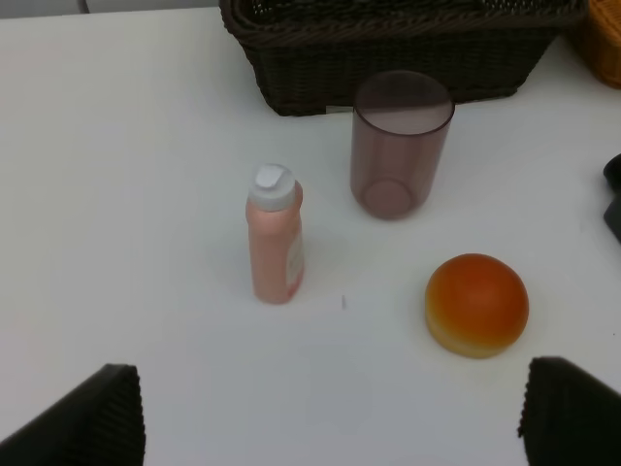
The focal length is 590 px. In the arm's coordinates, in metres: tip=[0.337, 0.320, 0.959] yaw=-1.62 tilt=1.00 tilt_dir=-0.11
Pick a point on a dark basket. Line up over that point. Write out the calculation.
Dark basket: pixel (388, 58)
Spot straight below the gripper: below the picture
Error right in the picture ≈ 0.078 m
Error up in the picture ≈ 0.347 m
Picture right, in the arm's axes = (cos(yaw), sin(yaw)) = (cos(-1.62), sin(-1.62)) = (-0.049, -0.999)
Picture up, in the arm's axes = (-sin(yaw), cos(yaw)) = (0.999, -0.049)
Move = error right × picture right + error up × picture up = 0.078 × (-0.049, -0.999) + 0.347 × (0.999, -0.049) = (0.343, -0.095) m
Goal = tip + move = (0.337, 0.320) + (0.343, -0.095) = (0.680, 0.225) m
Distance to move = √(0.343² + (-0.095)²) = 0.356 m
Lined up already (within 0.02 m)? 0.356 ≥ 0.02, so no
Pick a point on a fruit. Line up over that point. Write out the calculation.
Fruit: pixel (477, 304)
Spot straight below the gripper: below the picture
Error right in the picture ≈ 0.118 m
Error up in the picture ≈ 0.127 m
Picture right, in the arm's axes = (cos(yaw), sin(yaw)) = (cos(-1.62), sin(-1.62)) = (-0.049, -0.999)
Picture up, in the arm's axes = (-sin(yaw), cos(yaw)) = (0.999, -0.049)
Move = error right × picture right + error up × picture up = 0.118 × (-0.049, -0.999) + 0.127 × (0.999, -0.049) = (0.121, -0.124) m
Goal = tip + move = (0.337, 0.320) + (0.121, -0.124) = (0.458, 0.196) m
Distance to move = √(0.121² + (-0.124)²) = 0.173 m
Lined up already (within 0.02 m)? 0.173 ≥ 0.02, so no
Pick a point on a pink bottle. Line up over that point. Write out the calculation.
Pink bottle: pixel (276, 239)
Spot straight below the gripper: below the picture
Error right in the picture ≈ -0.010 m
Error up in the picture ≈ 0.153 m
Picture right, in the arm's axes = (cos(yaw), sin(yaw)) = (cos(-1.62), sin(-1.62)) = (-0.049, -0.999)
Picture up, in the arm's axes = (-sin(yaw), cos(yaw)) = (0.999, -0.049)
Move = error right × picture right + error up × picture up = -0.010 × (-0.049, -0.999) + 0.153 × (0.999, -0.049) = (0.153, 0.002) m
Goal = tip + move = (0.337, 0.320) + (0.153, 0.002) = (0.490, 0.322) m
Distance to move = √(0.153² + 0.002²) = 0.153 m
Lined up already (within 0.02 m)? 0.153 ≥ 0.02, so no
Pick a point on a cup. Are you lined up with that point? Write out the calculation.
Cup: pixel (398, 146)
Spot straight below the gripper: below the picture
Error right in the picture ≈ 0.068 m
Error up in the picture ≈ 0.221 m
Picture right, in the arm's axes = (cos(yaw), sin(yaw)) = (cos(-1.62), sin(-1.62)) = (-0.049, -0.999)
Picture up, in the arm's axes = (-sin(yaw), cos(yaw)) = (0.999, -0.049)
Move = error right × picture right + error up × picture up = 0.068 × (-0.049, -0.999) + 0.221 × (0.999, -0.049) = (0.217, -0.079) m
Goal = tip + move = (0.337, 0.320) + (0.217, -0.079) = (0.554, 0.241) m
Distance to move = √(0.217² + (-0.079)²) = 0.231 m
Lined up (within 0.02 m)? 0.231 ≥ 0.02, so no
